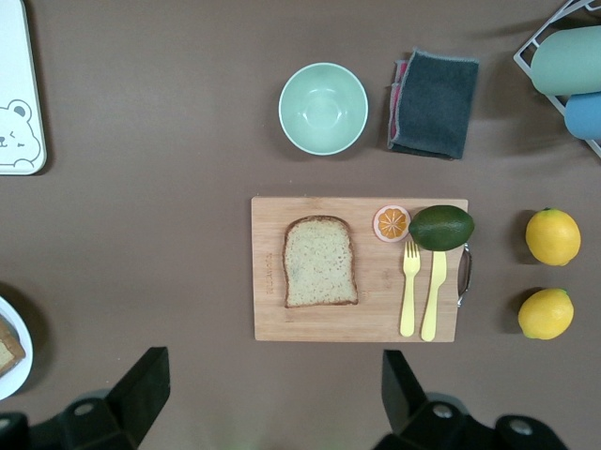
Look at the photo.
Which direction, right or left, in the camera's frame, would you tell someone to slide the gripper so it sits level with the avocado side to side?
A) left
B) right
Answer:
B)
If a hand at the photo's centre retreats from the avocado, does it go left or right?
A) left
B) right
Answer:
A)
